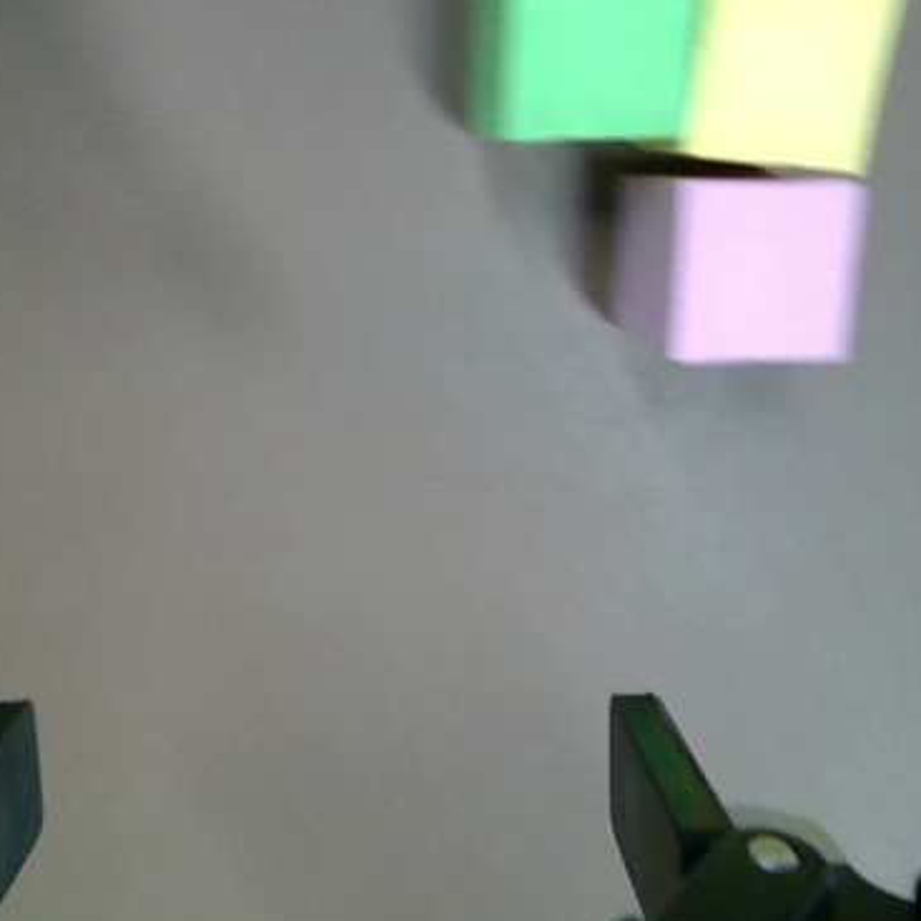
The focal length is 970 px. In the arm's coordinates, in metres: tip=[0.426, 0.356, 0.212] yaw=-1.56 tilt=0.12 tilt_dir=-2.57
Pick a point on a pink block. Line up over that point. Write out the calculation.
Pink block: pixel (739, 269)
Spot straight below the gripper: (318, 388)
Error right in the picture ~ 0.139 m
Error up in the picture ~ 0.050 m
Picture right, in the arm's axes = (cos(yaw), sin(yaw)) = (cos(-1.56), sin(-1.56)) = (0.011, -1.000)
Picture up, in the arm's axes = (-sin(yaw), cos(yaw)) = (1.000, 0.011)
Move = error right * picture right + error up * picture up = 0.139 * (0.011, -1.000) + 0.050 * (1.000, 0.011) = (0.052, -0.138) m
Target = tip + move = (0.426, 0.356) + (0.052, -0.138) = (0.478, 0.218) m
Distance to move = sqrt(0.052**2 + (-0.138)**2) = 0.147 m
Lined up before the move (within 0.02 m)? 0.147 >= 0.02, so no
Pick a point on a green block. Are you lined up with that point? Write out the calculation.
Green block: pixel (580, 18)
Spot straight below the gripper: (318, 388)
Error right in the picture ~ 0.083 m
Error up in the picture ~ 0.128 m
Picture right, in the arm's axes = (cos(yaw), sin(yaw)) = (cos(-1.56), sin(-1.56)) = (0.011, -1.000)
Picture up, in the arm's axes = (-sin(yaw), cos(yaw)) = (1.000, 0.011)
Move = error right * picture right + error up * picture up = 0.083 * (0.011, -1.000) + 0.128 * (1.000, 0.011) = (0.129, -0.082) m
Target = tip + move = (0.426, 0.356) + (0.129, -0.082) = (0.555, 0.274) m
Distance to move = sqrt(0.129**2 + (-0.082)**2) = 0.153 m
Lined up (within 0.02 m)? 0.153 >= 0.02, so no
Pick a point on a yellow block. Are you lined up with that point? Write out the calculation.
Yellow block: pixel (799, 31)
Spot straight below the gripper: (318, 388)
Error right in the picture ~ 0.154 m
Error up in the picture ~ 0.124 m
Picture right, in the arm's axes = (cos(yaw), sin(yaw)) = (cos(-1.56), sin(-1.56)) = (0.011, -1.000)
Picture up, in the arm's axes = (-sin(yaw), cos(yaw)) = (1.000, 0.011)
Move = error right * picture right + error up * picture up = 0.154 * (0.011, -1.000) + 0.124 * (1.000, 0.011) = (0.126, -0.153) m
Target = tip + move = (0.426, 0.356) + (0.126, -0.153) = (0.552, 0.203) m
Distance to move = sqrt(0.126**2 + (-0.153)**2) = 0.198 m
Lined up (within 0.02 m)? 0.198 >= 0.02, so no
